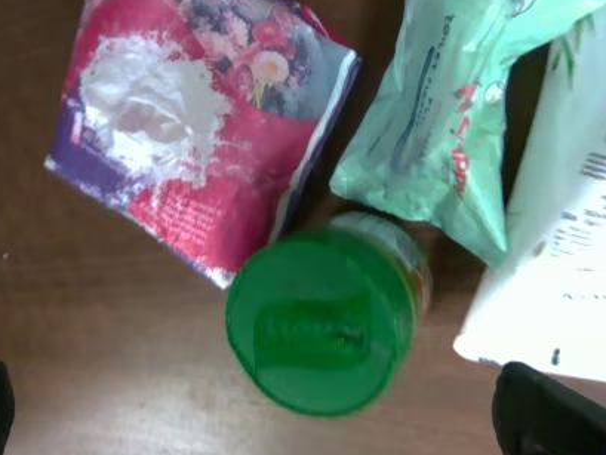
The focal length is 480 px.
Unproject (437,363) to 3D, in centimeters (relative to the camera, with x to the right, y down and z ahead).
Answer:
(6.4, 6.6, 24.3)

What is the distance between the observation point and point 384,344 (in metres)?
0.162

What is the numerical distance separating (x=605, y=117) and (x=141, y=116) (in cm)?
17.6

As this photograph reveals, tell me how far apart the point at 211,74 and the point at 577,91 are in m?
0.137

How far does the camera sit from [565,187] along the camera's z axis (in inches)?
7.05

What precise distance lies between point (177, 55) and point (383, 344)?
0.142 m

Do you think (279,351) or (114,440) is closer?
(279,351)

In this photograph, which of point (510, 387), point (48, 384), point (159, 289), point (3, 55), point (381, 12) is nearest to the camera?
point (510, 387)

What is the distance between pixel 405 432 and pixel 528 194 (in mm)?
136

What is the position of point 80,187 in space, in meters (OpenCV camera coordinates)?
(-0.118, -0.021, 0.243)

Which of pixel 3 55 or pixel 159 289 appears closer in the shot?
pixel 159 289

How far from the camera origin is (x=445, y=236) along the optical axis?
0.763ft

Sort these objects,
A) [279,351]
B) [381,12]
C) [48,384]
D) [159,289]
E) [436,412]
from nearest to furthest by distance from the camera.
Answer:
[279,351], [381,12], [436,412], [159,289], [48,384]

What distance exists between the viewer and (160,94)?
0.658 feet

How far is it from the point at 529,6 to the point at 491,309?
113mm

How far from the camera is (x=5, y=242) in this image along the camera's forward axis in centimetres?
34.9

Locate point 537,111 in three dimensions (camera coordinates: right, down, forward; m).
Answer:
(0.090, -0.045, 0.196)

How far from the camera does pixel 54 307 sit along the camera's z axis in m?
0.338

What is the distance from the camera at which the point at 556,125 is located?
0.187m

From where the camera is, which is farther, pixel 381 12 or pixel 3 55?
pixel 3 55

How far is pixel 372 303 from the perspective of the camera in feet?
0.530

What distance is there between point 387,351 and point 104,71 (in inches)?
6.75

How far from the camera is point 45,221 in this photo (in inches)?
12.93
